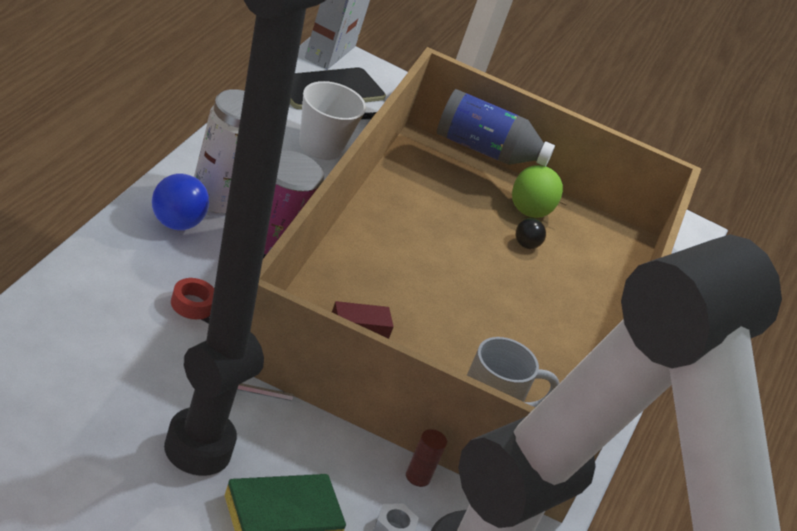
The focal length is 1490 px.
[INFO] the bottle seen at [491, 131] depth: 1.94 metres
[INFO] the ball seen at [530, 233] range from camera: 1.90 metres
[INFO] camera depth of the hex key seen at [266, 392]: 1.59 metres
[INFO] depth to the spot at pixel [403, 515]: 1.50 metres
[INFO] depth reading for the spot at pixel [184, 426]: 1.47 metres
